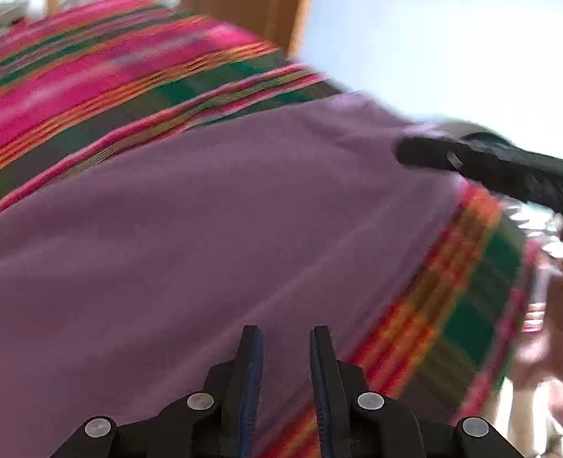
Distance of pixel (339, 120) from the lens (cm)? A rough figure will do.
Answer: approximately 26 cm
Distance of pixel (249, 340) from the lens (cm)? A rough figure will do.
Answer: approximately 11 cm
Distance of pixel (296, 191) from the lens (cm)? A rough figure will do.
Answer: approximately 20 cm
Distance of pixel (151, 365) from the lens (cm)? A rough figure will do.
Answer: approximately 13 cm
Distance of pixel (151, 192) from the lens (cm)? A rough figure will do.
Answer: approximately 17 cm
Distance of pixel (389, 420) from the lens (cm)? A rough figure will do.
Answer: approximately 7 cm
